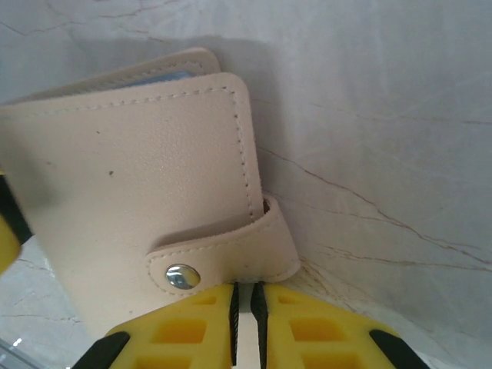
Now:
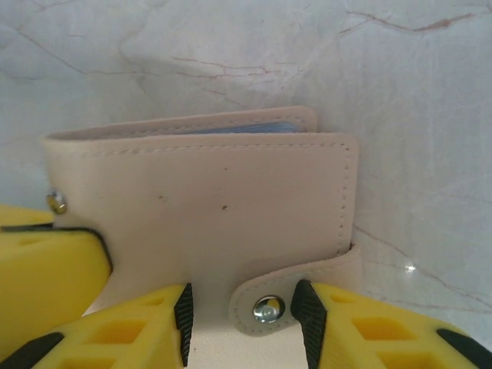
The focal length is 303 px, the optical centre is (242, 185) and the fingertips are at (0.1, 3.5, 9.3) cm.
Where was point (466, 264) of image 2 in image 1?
[444, 209]
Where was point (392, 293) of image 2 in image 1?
[358, 248]
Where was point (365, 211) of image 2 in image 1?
[312, 150]
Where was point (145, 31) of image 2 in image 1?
out of view
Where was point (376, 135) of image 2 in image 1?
[310, 52]
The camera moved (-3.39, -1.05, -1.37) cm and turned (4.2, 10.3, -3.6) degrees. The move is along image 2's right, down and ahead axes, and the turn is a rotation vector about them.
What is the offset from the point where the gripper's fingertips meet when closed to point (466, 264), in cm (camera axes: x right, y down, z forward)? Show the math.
Same point in image 1: (444, 209)
Lens distortion: small
Without the rotation = (444, 209) rotated by (-4.2, -10.3, 3.6) degrees = (372, 238)
Shift in x = 372 − 466 = -94 px
Pixels from centre = 372 − 242 = 130 px
Depth = (focal length × move right − pixels from centre × move ahead) ÷ shift = (303 × (-3.39) − 130 × (-1.37)) ÷ (-94) = (-1027.17 − (-178.1)) ÷ (-94) = -849.07 ÷ (-94) = 9.0 cm
Right of the camera = (x − centre x) × depth ÷ focal length = (466 − 242) × 9.0 ÷ 303 = 6.7 cm
Down from the camera = (y − centre y) × depth ÷ focal length = (264 − 185) × 9.0 ÷ 303 = 2.3 cm
Offset = (right, down, depth) − fingertips = (6.7, 2.3, 9.0) − (0.1, 3.5, 9.3) = (6.6, -1.2, -0.3) cm
Between the fingers? no
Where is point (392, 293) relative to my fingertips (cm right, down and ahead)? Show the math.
Same point in image 1: (358, 248)
Lens distortion: small
Without the rotation = (358, 248) rotated by (-4.2, -10.3, 3.6) degrees = (296, 273)
Shift in x = 296 − 392 = -96 px
Pixels from centre = 296 − 242 = 54 px
Depth = (focal length × move right − pixels from centre × move ahead) ÷ shift = (303 × (-3.39) − 54 × (-1.37)) ÷ (-96) = (-1027.17 − (-73.98)) ÷ (-96) = -953.19 ÷ (-96) = 9.9 cm
Right of the camera = (x − centre x) × depth ÷ focal length = (392 − 242) × 9.9 ÷ 303 = 4.9 cm
Down from the camera = (y − centre y) × depth ÷ focal length = (293 − 185) × 9.9 ÷ 303 = 3.5 cm
Offset = (right, down, depth) − fingertips = (4.9, 3.5, 9.9) − (0.1, 3.5, 9.3) = (4.8, 0.0, 0.6) cm
Between the fingers? maybe
